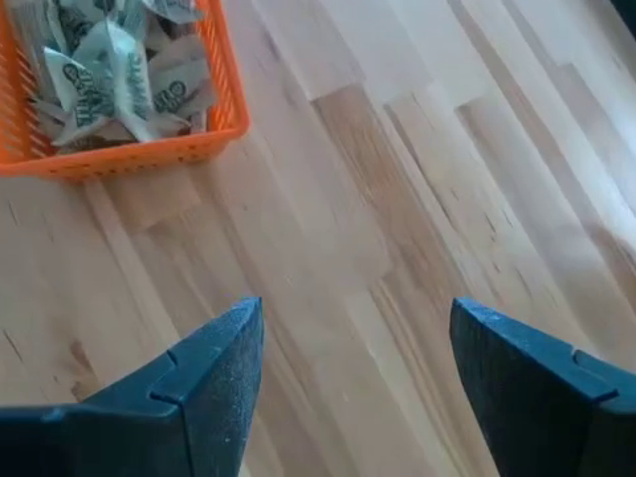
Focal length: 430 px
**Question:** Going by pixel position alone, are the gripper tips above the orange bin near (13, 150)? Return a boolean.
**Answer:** False.

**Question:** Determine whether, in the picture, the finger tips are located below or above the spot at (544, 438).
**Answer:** Above.

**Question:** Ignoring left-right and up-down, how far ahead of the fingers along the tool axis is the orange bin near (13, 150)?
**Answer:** Approximately 4.1 inches.

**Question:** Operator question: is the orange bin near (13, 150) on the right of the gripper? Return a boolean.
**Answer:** false

